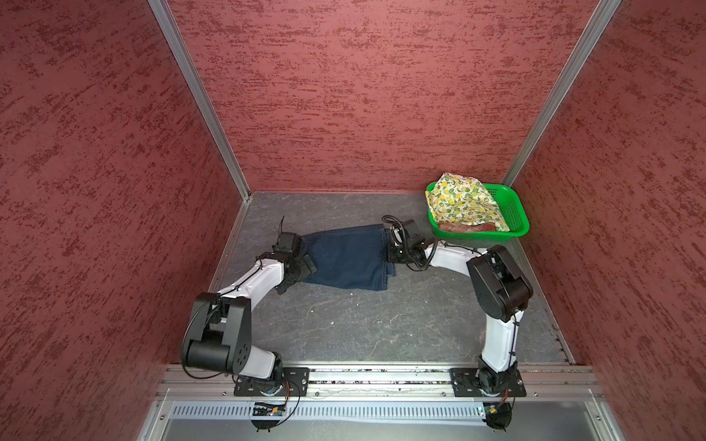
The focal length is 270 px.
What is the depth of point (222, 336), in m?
0.453
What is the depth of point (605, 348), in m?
0.734
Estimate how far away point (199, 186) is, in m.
0.925
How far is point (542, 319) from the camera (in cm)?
88.3
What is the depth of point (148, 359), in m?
0.704
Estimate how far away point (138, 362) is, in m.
0.667
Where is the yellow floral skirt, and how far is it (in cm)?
(456, 200), 114.8 cm
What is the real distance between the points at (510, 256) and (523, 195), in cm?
68.5
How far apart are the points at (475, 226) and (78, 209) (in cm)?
107.5
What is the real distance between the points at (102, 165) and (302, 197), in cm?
71.1
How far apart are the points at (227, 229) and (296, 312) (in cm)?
49.6
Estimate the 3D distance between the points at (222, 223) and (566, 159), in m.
1.280
